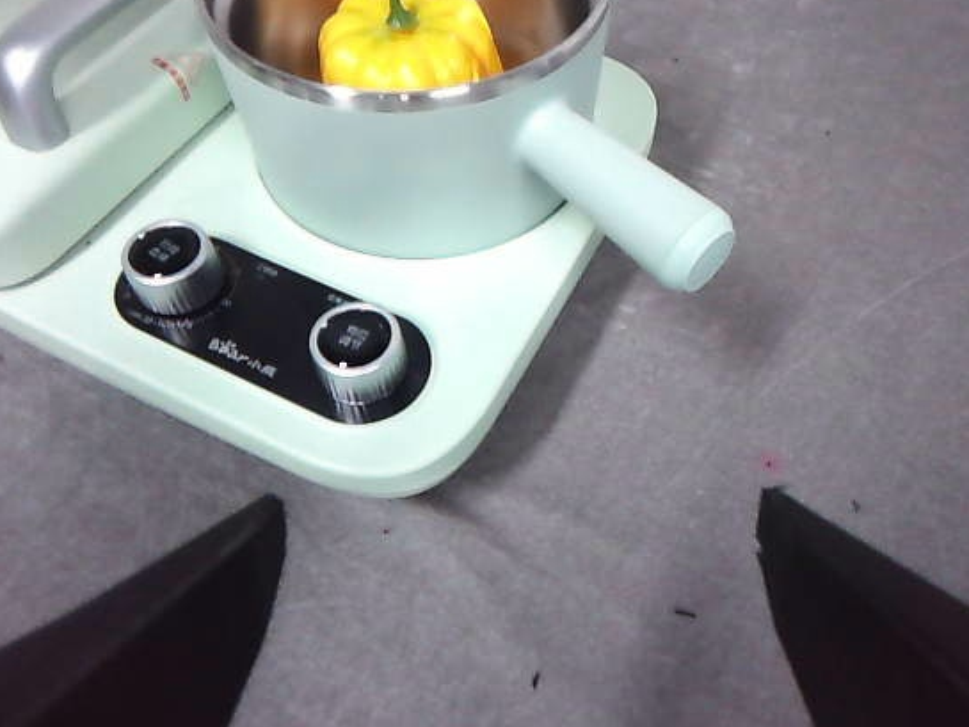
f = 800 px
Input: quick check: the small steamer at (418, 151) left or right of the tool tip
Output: left
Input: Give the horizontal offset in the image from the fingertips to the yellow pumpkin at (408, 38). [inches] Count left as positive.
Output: +1.8
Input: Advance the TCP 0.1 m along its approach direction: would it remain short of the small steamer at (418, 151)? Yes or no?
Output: Yes
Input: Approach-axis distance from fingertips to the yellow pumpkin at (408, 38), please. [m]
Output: 0.253
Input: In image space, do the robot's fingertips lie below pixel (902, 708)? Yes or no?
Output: No
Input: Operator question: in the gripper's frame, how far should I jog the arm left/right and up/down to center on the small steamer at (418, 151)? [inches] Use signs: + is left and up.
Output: (+1.4, +1.1)
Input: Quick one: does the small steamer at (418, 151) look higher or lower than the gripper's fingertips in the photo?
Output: Higher
